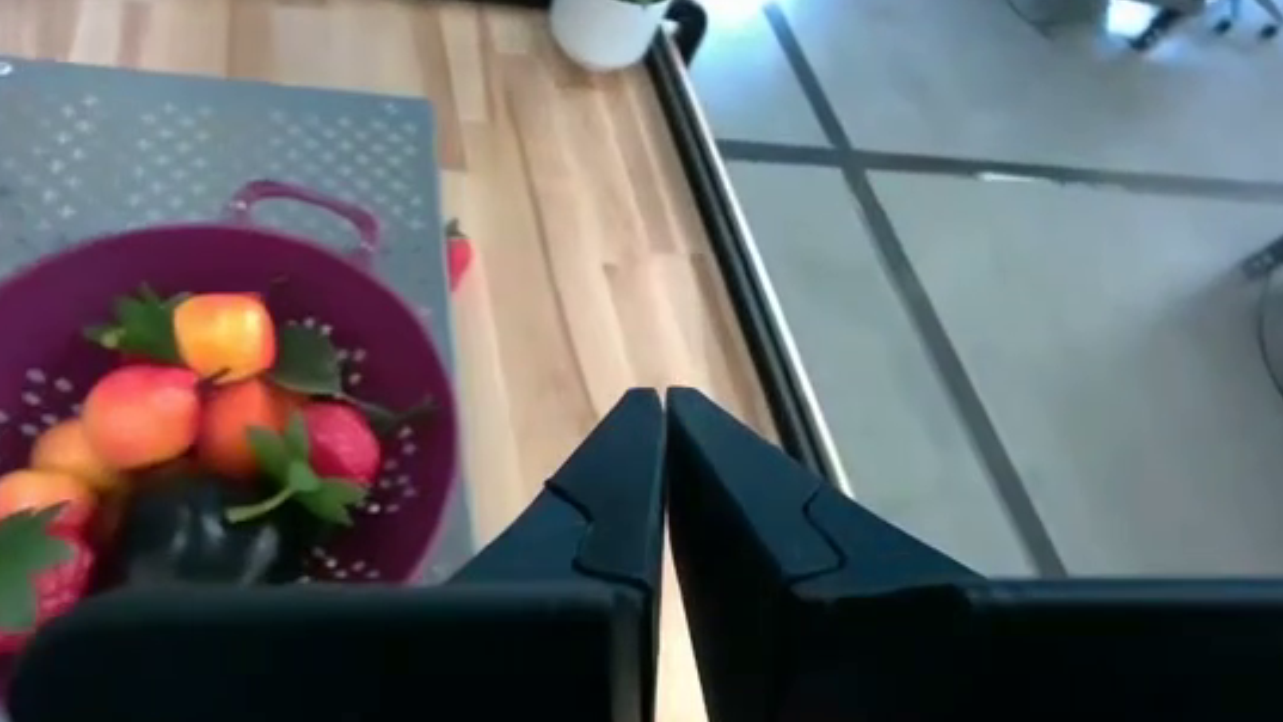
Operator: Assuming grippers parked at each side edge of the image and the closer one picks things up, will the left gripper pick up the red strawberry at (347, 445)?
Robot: yes
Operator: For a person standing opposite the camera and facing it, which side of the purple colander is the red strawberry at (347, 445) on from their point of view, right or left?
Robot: left
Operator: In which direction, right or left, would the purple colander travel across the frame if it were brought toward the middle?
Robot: right
